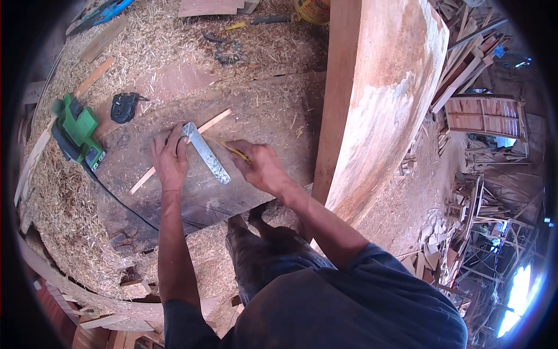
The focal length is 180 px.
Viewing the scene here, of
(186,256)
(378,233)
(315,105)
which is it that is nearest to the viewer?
(186,256)

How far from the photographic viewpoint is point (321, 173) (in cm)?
50.4

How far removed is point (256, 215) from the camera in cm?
127.9

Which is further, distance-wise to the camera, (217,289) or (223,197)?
(217,289)

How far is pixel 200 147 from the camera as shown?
416mm

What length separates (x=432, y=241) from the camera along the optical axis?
94.44 inches

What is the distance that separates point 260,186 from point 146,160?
334 mm

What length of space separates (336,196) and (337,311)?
0.38 metres

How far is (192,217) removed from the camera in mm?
458

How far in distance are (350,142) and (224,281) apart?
1462 millimetres

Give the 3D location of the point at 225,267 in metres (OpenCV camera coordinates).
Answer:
(-0.474, 0.712, 1.262)

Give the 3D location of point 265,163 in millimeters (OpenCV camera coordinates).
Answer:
(-35, -28, 336)

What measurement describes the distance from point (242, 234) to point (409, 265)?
2.92 m

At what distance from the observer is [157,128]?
0.37 m

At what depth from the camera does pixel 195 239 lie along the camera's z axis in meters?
1.06

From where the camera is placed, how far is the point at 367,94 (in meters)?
0.30

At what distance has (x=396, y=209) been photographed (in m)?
1.92

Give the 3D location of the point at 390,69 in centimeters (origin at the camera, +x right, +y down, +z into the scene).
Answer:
(21.9, -22.6, 26.8)

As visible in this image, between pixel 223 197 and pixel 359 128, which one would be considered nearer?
pixel 359 128

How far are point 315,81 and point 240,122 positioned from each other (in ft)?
0.90

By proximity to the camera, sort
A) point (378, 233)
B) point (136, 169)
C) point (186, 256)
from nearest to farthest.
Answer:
point (186, 256) < point (136, 169) < point (378, 233)

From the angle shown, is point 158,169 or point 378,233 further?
point 378,233

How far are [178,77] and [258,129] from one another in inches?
11.21
